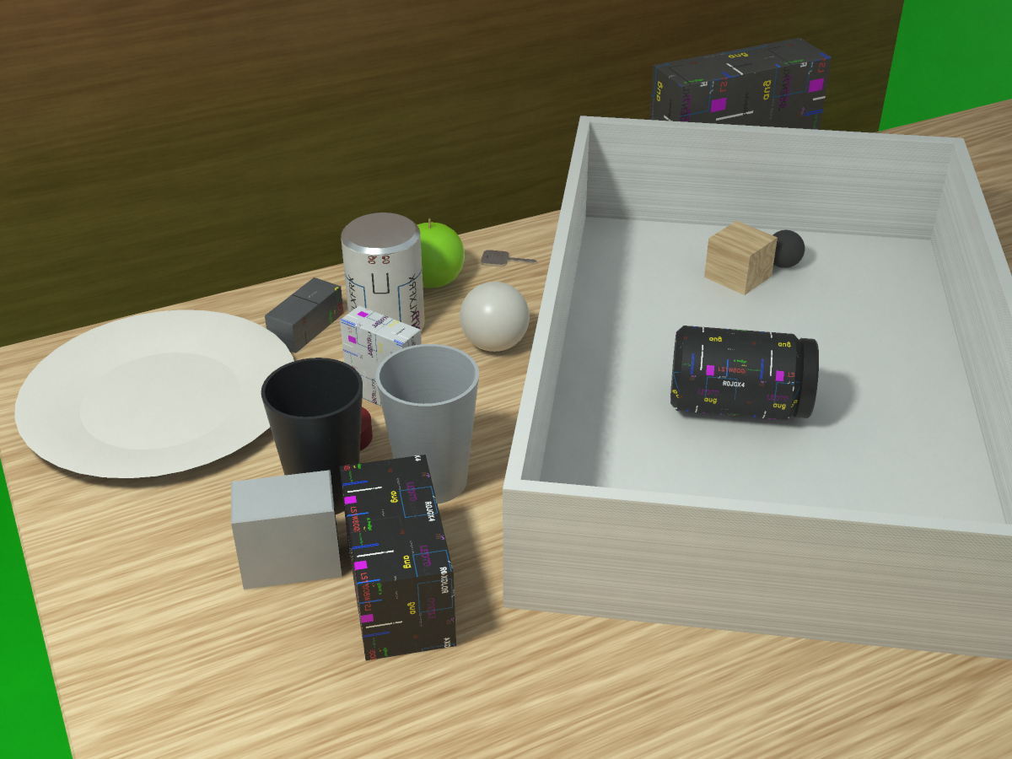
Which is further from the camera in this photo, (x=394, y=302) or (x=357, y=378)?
(x=394, y=302)

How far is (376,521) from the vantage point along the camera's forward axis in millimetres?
885

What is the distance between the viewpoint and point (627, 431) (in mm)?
1084

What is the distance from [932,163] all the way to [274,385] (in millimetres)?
743

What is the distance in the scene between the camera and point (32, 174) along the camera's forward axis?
142.2 centimetres

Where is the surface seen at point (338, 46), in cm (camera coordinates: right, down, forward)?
(-20.4, -40.6, 150.3)

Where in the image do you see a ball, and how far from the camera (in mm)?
[788, 249], 1272 mm

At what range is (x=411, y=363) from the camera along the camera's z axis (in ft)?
3.29

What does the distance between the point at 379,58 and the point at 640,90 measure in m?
0.41

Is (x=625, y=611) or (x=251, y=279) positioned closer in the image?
(x=625, y=611)

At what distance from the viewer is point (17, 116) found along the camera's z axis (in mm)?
1379

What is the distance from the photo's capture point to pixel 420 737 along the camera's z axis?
32.73 inches

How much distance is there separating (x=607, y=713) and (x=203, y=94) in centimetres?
94.0

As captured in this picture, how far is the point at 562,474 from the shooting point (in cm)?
103.9

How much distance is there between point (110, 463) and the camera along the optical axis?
40.79 inches

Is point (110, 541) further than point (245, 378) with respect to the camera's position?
No

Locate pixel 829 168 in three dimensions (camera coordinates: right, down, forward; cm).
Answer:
(34.4, -22.5, 131.0)

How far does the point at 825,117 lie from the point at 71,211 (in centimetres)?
113.8
